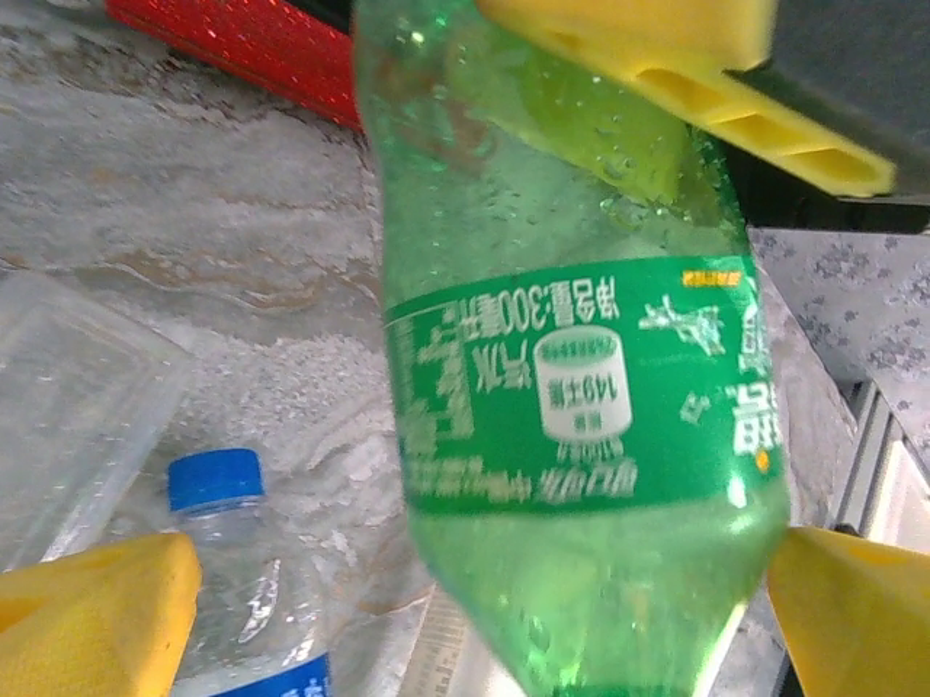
(1) For a straight-on approach to the blue-capped bottle seen at (256, 645), what lateral and vertical repositioning does the gripper need first, in cm? Return JSON. Use signs: + is right and up.
Solution: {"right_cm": -6.5, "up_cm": -7.7}
(2) The blue cap sideways from the fingers: how far, in cm? Return JSON. Use signs: + is right.
Solution: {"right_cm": -8.5}
(3) From this vantage point, how far off is the blue cap, in cm? Return JSON.
Solution: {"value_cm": 18.6}
(4) Robot self-check: advance 9 centimetres in gripper direction; still short of the blue-capped bottle seen at (256, 645)? Return JSON.
Solution: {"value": false}
